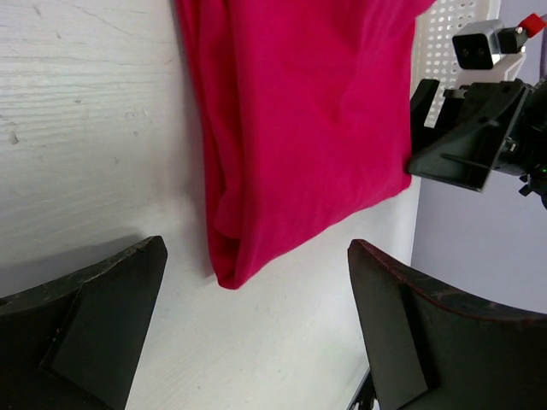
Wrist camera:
Of the point at 332,59 and the point at 448,155, the shallower in depth is the point at 332,59.
Of the point at 481,18 and the point at 249,53, the shallower in depth is the point at 249,53.
Of the point at 26,73 and the point at 283,207, the shallower in depth is the point at 26,73.
The point at 371,351 has a depth from the camera of 11.8 centimeters.
From the point at 332,59 to the point at 481,18 it is 36.8 centimeters.
